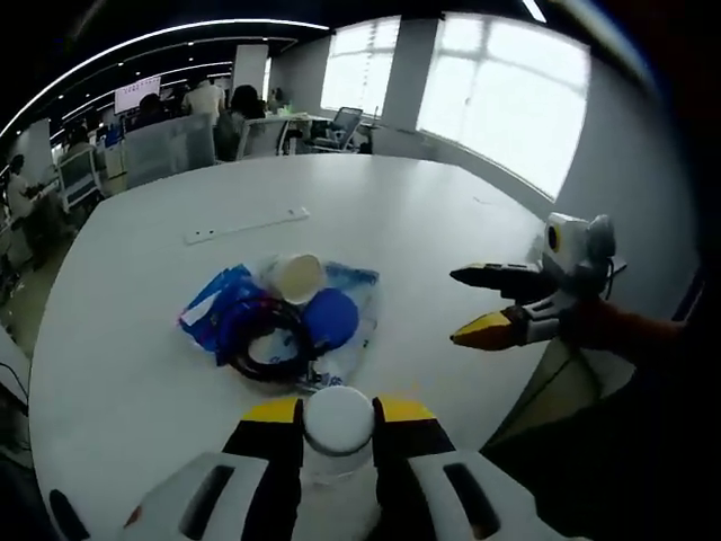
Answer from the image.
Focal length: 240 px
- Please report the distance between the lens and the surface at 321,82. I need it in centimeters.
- 300.3 cm.
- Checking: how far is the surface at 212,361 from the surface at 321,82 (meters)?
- 4.542 m.
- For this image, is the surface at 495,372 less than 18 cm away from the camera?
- No.
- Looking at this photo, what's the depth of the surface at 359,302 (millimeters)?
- 369 mm.
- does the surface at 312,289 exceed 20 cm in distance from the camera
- Yes.
